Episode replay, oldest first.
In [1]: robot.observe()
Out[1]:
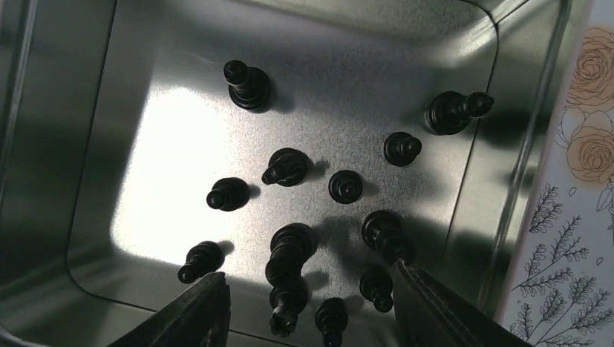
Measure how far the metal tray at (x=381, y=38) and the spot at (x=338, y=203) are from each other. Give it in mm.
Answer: 80
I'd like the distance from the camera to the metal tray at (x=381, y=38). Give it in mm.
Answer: 148
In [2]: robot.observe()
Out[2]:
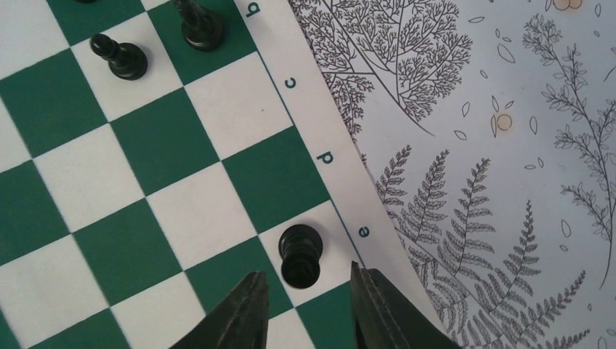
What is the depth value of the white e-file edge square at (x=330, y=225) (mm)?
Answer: 141
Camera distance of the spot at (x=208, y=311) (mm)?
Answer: 140
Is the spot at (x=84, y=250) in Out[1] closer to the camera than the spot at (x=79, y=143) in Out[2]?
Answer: No
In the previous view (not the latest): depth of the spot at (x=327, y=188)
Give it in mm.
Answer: 153
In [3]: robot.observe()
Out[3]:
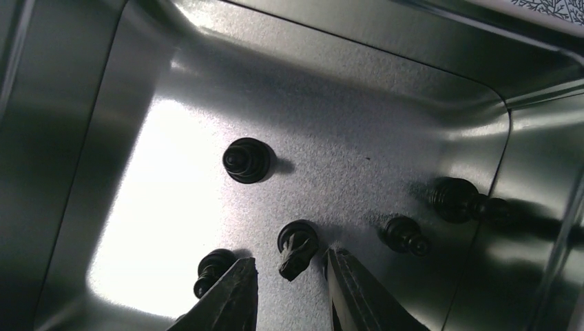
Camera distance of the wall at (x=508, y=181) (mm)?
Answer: 127
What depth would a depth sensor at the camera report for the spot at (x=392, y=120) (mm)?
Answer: 131
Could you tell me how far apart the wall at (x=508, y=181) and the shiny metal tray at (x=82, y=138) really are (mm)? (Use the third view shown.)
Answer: 188
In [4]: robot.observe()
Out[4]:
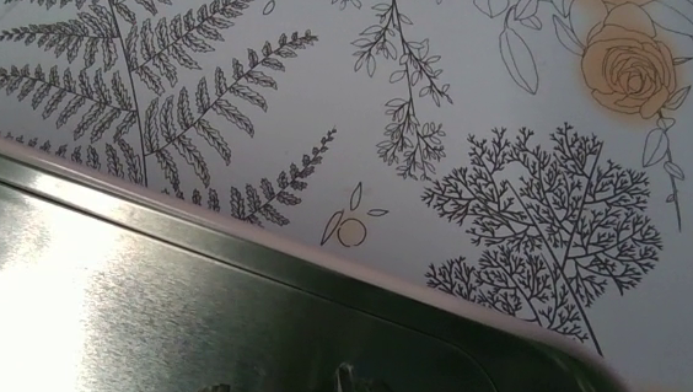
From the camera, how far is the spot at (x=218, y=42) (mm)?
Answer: 145
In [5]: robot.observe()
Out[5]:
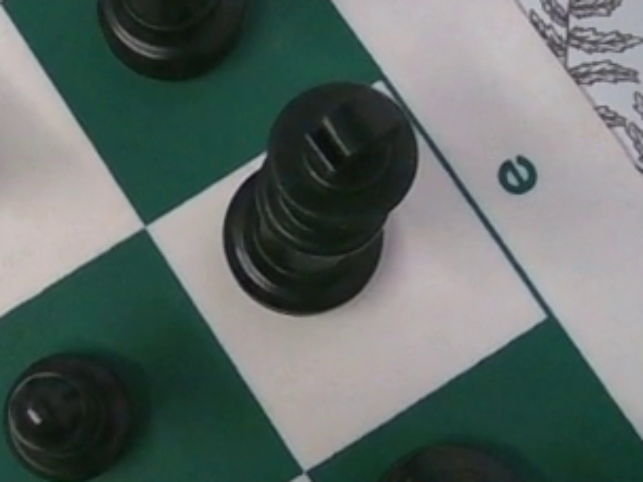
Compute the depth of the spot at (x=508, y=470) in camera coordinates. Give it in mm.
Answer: 113
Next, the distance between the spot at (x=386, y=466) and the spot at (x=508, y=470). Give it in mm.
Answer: 14
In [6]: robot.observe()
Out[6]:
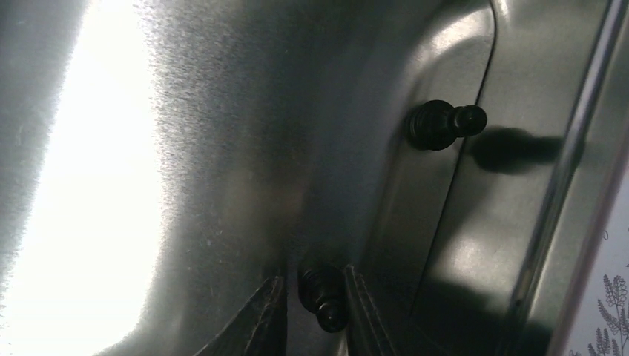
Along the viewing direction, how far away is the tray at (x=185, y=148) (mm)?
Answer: 99
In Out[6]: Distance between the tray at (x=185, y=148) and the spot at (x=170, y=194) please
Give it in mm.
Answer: 15
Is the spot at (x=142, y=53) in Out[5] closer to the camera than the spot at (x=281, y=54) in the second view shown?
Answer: Yes
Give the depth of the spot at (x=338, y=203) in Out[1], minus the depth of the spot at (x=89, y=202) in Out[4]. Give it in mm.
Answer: 33
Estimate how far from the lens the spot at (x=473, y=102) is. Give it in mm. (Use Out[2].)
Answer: 144
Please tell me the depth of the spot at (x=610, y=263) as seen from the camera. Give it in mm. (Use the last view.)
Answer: 130
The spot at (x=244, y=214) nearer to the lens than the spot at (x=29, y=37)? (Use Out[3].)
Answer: No
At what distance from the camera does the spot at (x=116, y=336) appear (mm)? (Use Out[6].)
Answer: 102
